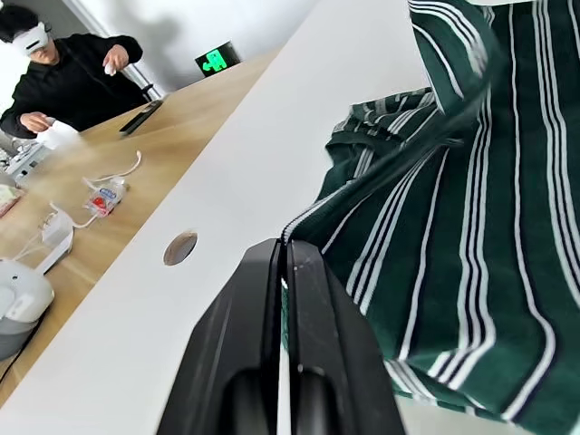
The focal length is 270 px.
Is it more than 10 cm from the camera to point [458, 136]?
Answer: Yes
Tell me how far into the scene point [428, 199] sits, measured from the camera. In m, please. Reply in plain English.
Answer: Relative to the camera, point [428, 199] sits at a depth of 0.177 m.
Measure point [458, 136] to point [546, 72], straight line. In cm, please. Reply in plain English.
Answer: The real-world distance between point [458, 136] and point [546, 72] is approximately 8.1 cm.
